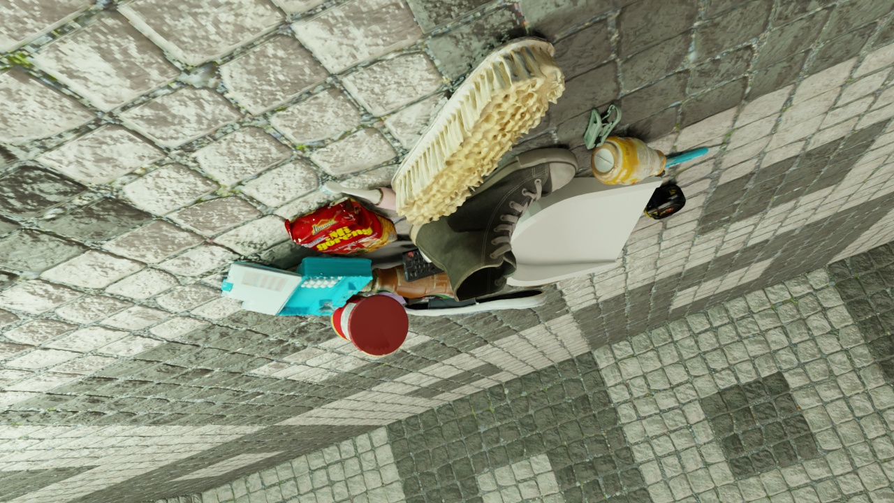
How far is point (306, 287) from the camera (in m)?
0.878
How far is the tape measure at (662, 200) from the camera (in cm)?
109.4
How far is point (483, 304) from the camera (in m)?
1.133
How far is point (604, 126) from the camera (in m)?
0.765
